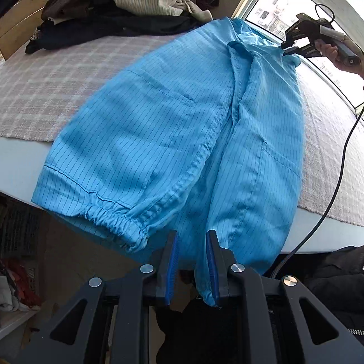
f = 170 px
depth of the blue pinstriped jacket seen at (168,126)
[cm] 16.1 cm.
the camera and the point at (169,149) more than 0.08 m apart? Yes
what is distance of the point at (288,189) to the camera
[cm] 15.5 cm from the camera.
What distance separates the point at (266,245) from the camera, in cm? Roughly 13.2 cm.
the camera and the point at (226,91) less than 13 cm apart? No
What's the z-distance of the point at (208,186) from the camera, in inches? 5.9 in or so.
